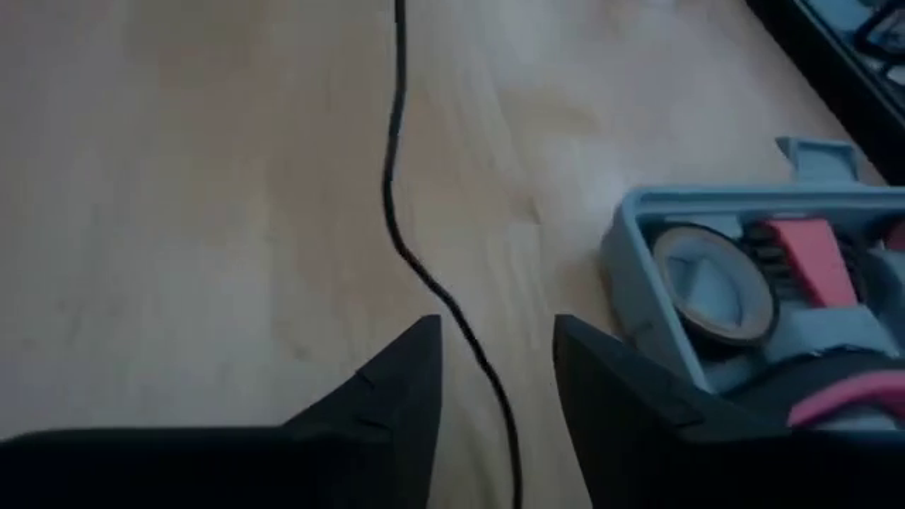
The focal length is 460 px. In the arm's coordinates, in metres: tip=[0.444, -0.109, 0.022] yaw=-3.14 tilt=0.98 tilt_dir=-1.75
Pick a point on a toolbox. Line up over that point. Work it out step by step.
Toolbox: pixel (764, 311)
Where the gripper would land: (474, 365)
Error right in the picture ≈ 0.085 m
Error up in the picture ≈ 0.018 m
Picture right, in the arm's axes = (cos(yaw), sin(yaw)) = (cos(-3.14), sin(-3.14)) = (-1.000, -0.002)
Picture up, in the arm's axes = (-sin(yaw), cos(yaw)) = (0.002, -1.000)
Move = error right × picture right + error up × picture up = 0.085 × (-1.000, -0.002) + 0.018 × (0.002, -1.000) = (-0.085, -0.018) m
Goal = tip + move = (0.444, -0.109) + (-0.085, -0.018) = (0.359, -0.127) m
Length of the move = √((-0.085)² + (-0.018)²) = 0.087 m
Lined up to begin with (within 0.02 m)? 0.087 ≥ 0.02, so no
